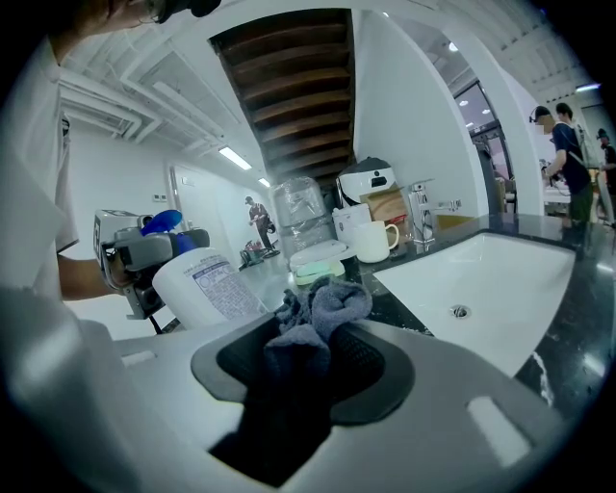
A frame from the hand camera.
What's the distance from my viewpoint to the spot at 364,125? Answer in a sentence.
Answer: The z-distance from the camera to the spot at 364,125 is 4.7 feet.
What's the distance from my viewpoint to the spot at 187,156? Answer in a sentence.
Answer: The z-distance from the camera to the spot at 187,156 is 6.0 feet.
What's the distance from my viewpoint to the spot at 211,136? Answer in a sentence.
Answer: The z-distance from the camera to the spot at 211,136 is 5.4 feet.
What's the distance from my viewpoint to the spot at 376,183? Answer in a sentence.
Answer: The z-distance from the camera to the spot at 376,183 is 3.9 feet.
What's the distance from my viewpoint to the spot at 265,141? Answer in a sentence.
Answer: The z-distance from the camera to the spot at 265,141 is 5.2 feet.
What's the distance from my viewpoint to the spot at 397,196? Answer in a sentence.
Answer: The z-distance from the camera to the spot at 397,196 is 3.3 feet.
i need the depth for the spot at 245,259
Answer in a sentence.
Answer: Judging by eye, the spot at 245,259 is 10.0 feet from the camera.
